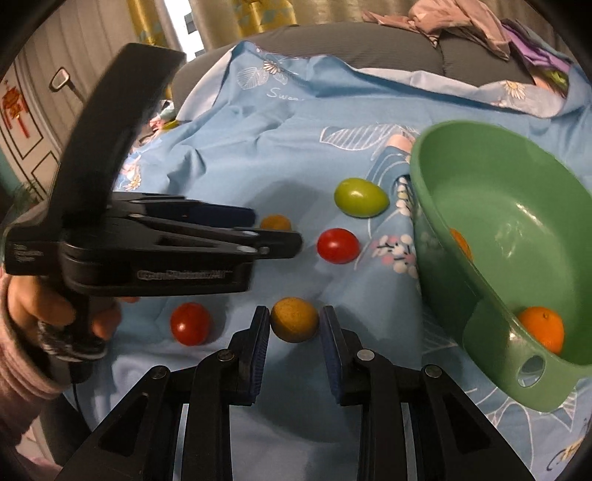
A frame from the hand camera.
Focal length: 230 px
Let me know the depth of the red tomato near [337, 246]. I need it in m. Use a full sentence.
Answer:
Measured from the camera, the red tomato near [337, 246] is 0.156 m away.
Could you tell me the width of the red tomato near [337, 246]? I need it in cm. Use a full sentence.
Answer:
A grasp on the red tomato near [337, 246] requires a jaw opening of about 3.1 cm.
